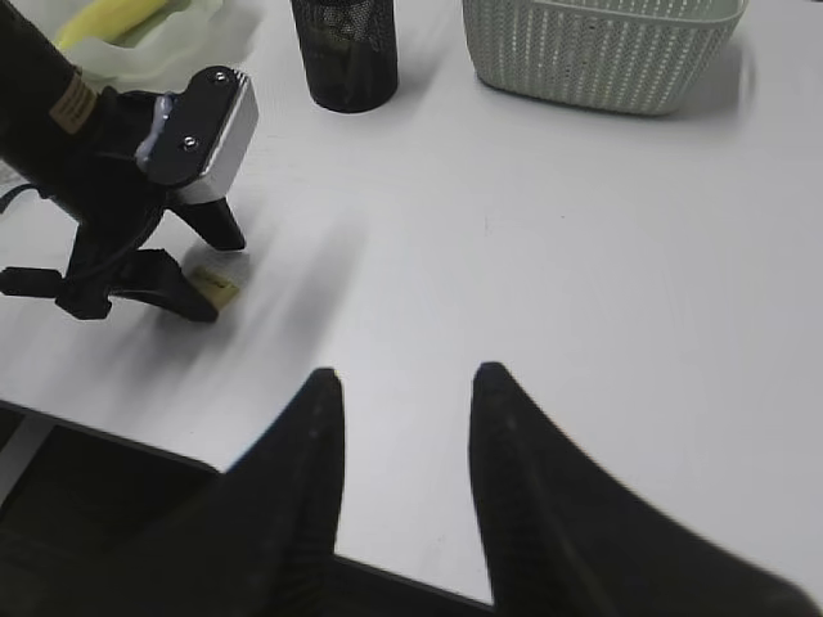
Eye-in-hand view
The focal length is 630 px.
Q1. What is the fingertip distance to the eraser located at [215, 287]?
(A) 310 mm
(B) 115 mm
(C) 188 mm
(D) 509 mm
A1. (A) 310 mm

